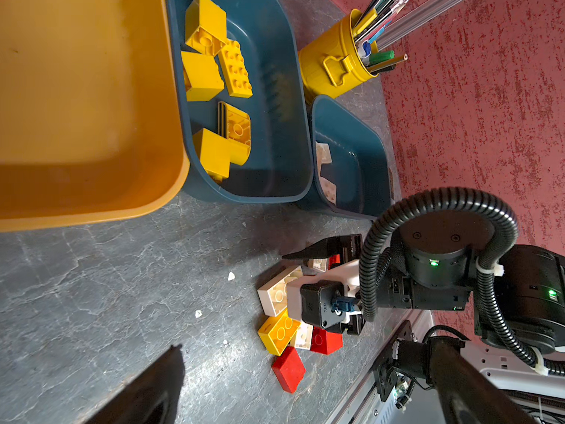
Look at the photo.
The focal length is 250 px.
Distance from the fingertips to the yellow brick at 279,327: 22.6 centimetres.
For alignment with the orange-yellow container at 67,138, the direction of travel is left.
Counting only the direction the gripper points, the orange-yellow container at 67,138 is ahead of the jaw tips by 13.7 centimetres.
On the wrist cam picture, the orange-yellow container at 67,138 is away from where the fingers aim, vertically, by 5.0 centimetres up.
